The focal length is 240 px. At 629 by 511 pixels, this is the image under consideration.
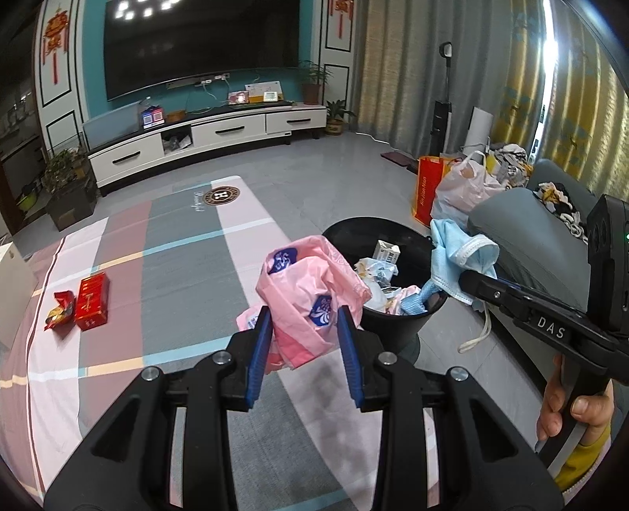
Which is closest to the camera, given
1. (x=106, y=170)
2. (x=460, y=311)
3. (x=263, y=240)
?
(x=263, y=240)

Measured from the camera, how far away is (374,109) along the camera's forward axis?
2.15m

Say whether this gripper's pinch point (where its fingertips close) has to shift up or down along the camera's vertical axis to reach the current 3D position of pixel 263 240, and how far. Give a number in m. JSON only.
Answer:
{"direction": "up", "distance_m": 0.055}

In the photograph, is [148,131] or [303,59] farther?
[303,59]

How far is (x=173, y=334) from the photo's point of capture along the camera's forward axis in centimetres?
25.8

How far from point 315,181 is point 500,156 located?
44.15 inches

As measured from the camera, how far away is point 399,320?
0.906ft

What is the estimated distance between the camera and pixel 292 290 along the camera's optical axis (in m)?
0.11

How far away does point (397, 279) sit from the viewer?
1.510ft

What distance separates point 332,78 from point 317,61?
259mm

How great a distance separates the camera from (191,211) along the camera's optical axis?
45.3cm

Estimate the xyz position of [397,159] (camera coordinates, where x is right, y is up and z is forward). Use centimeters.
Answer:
(79.4, 79.4, 185.0)

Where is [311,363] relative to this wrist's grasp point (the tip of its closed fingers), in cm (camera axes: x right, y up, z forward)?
(0.8, -8.6, 11.5)

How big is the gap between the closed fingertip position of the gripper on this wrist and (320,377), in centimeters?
14.3

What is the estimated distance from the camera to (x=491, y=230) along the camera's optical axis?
0.55 meters

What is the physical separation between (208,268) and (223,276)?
3.0 cm

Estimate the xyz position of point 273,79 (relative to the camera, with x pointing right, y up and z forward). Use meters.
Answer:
(-0.285, 1.566, 1.760)

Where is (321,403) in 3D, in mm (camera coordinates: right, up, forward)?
(17, -154, 212)

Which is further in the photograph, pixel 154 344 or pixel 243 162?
pixel 243 162

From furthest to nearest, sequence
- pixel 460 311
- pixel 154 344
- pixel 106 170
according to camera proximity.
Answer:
pixel 106 170 → pixel 460 311 → pixel 154 344

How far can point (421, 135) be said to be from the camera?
1813 mm

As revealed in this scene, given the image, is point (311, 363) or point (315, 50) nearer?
point (311, 363)

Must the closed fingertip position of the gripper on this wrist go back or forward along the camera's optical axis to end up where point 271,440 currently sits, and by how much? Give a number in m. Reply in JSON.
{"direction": "forward", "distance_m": 0.050}

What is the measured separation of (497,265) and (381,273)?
18.54 inches

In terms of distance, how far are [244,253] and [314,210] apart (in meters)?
0.89

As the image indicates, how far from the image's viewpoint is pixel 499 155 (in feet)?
2.84

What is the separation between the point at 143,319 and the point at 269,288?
267 millimetres
